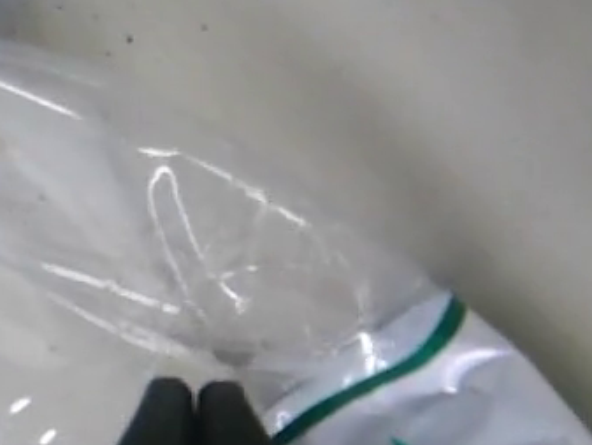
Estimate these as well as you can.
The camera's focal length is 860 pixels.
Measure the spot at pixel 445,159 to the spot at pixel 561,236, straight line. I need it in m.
Around 0.014m, point to point.
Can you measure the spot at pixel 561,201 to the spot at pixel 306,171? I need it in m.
About 0.030m.
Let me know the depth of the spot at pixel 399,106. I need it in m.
Looks like 0.095m.
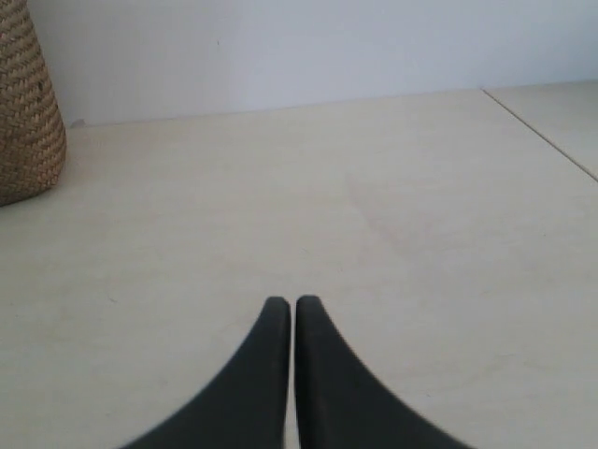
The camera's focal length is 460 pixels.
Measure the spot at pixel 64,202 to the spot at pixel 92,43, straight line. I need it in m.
Around 0.219m, point to point.
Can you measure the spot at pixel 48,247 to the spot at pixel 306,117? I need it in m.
About 0.360m.
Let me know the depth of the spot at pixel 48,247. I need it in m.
Looks like 0.432m.
